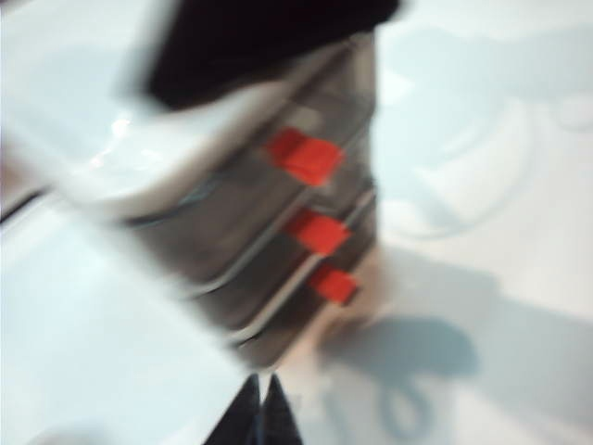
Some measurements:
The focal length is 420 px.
Measure how far the drawer at x=232, y=213 and the spot at x=492, y=236 are from each other. Answer: They're about 19.1 centimetres apart.
So is the drawer at x=232, y=213 further from the camera than 23 centimetres, would you say? Answer: no
Guess how far the spot at x=178, y=244 is from the lens. Answer: Its depth is about 14.2 centimetres.
Measure how much further back the spot at x=492, y=236 is relative to the spot at x=367, y=14. Answer: The spot at x=492, y=236 is farther by 14.6 centimetres.
Is it the case that the spot at x=74, y=170 is closer to the camera than the spot at x=371, y=91? Answer: yes
is the spot at x=555, y=268 closer than 14 centimetres to the camera Answer: no
Estimate the distance from the camera to the spot at x=283, y=308. Answer: Roughly 21.8 centimetres.
